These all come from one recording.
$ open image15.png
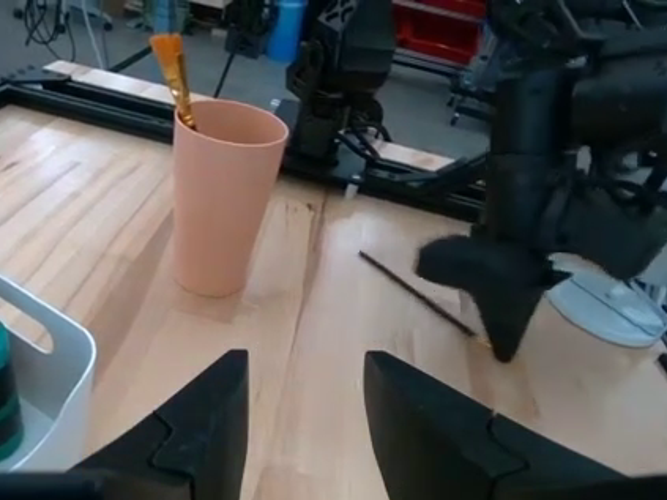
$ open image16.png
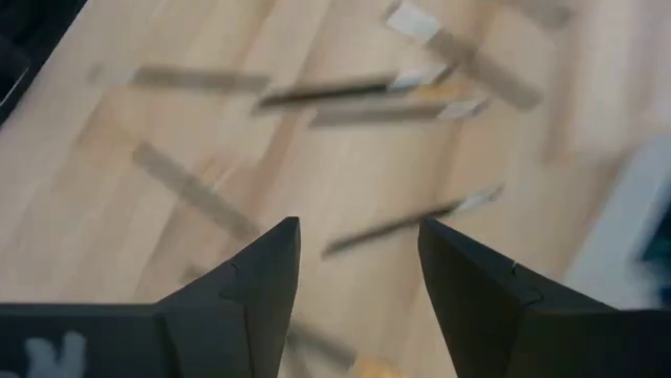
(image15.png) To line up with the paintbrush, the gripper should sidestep left.
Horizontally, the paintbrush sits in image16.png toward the right.
